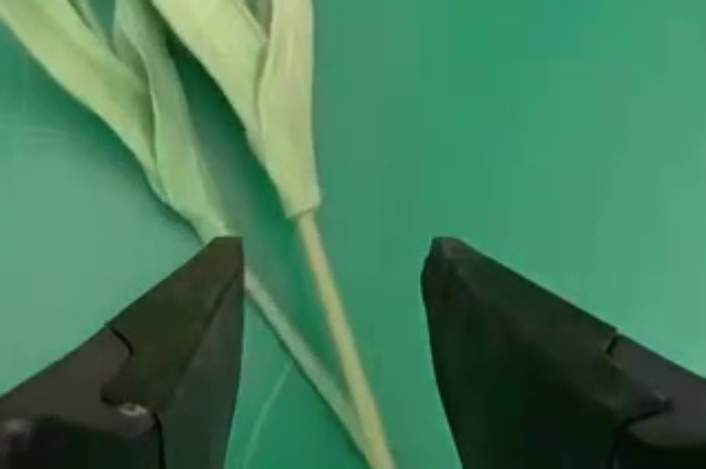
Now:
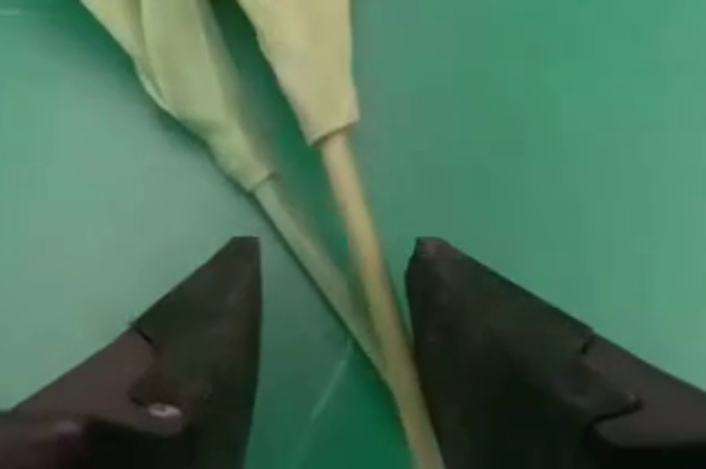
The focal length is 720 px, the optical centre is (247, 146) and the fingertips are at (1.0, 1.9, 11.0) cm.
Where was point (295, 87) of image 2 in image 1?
[278, 176]
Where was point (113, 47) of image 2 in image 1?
[129, 159]
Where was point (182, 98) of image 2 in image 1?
[179, 195]
